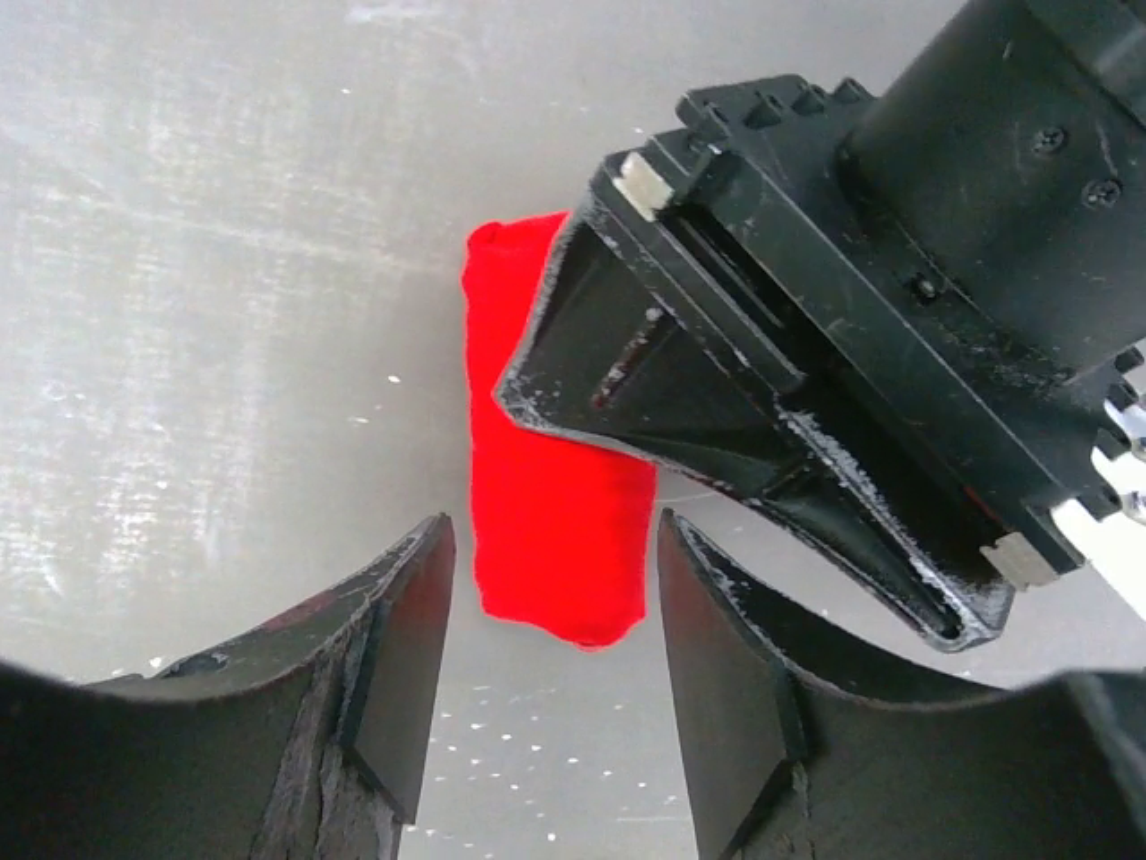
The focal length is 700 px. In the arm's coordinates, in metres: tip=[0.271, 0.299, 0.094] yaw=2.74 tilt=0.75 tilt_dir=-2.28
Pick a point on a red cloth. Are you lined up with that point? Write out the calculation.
Red cloth: at (563, 509)
Where the gripper would land if it went straight down: (522, 495)
Error right in the picture: about 0.009 m
Error up in the picture: about -0.004 m
Picture right, in the arm's axes = (cos(yaw), sin(yaw)) = (cos(2.74), sin(2.74)) = (-0.920, 0.391)
Picture up, in the arm's axes = (-sin(yaw), cos(yaw)) = (-0.391, -0.920)
Move = error right * picture right + error up * picture up = 0.009 * (-0.920, 0.391) + (-0.004) * (-0.391, -0.920) = (-0.007, 0.007) m
New position = tip + move = (0.271, 0.299) + (-0.007, 0.007) = (0.264, 0.306) m
Distance to move = sqrt((-0.007)^2 + 0.007^2) = 0.010 m
Lined up (within 0.02 m)? 0.010 < 0.02, so yes
